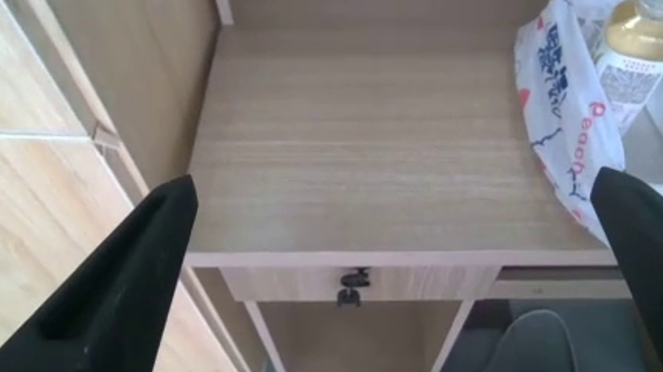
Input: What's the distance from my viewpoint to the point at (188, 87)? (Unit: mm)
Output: Approximately 556 millimeters
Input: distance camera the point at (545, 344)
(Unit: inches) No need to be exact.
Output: Approximately 42 inches
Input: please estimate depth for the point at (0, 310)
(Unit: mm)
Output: Approximately 734 millimeters
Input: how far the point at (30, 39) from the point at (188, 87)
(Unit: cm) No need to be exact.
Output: Approximately 24 centimeters
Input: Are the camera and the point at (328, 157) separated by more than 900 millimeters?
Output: No
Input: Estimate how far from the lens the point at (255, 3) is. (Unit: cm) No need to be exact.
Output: Approximately 65 centimeters
